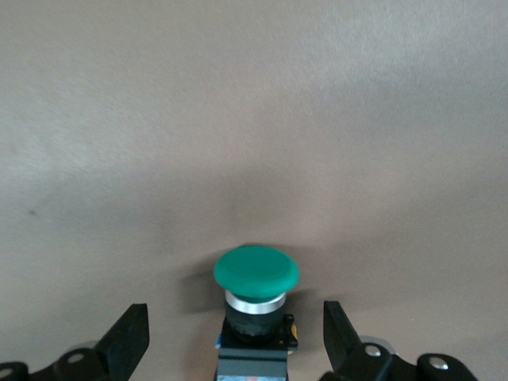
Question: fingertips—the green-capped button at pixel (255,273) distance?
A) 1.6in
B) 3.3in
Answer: A) 1.6in

